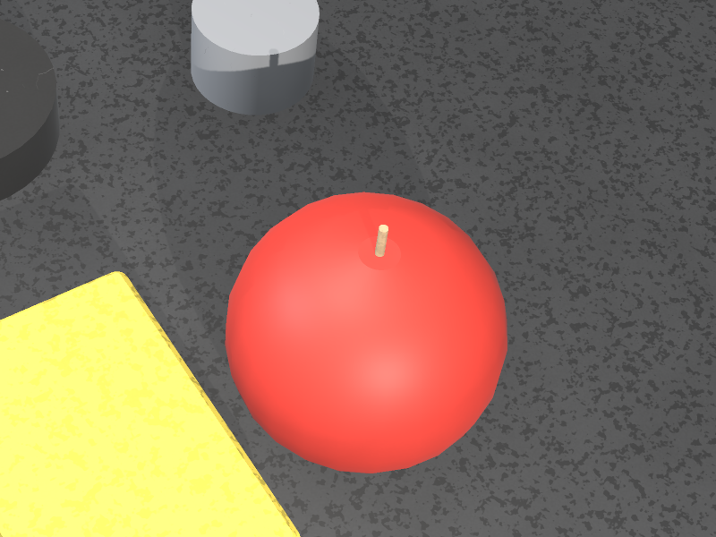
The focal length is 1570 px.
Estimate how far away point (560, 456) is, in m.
0.46
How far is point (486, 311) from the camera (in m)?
0.41
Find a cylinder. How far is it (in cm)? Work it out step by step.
Location: (253, 52)
Edge pixels: (191, 57), (314, 57)
Size in the image = 314 - 191 = 123 px
Actual size ≈ 4.1 cm
Distance from the camera = focal length · actual size / size in the image = 1570 · 4.1 / 123 = 52.3 cm
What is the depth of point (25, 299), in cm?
47.1
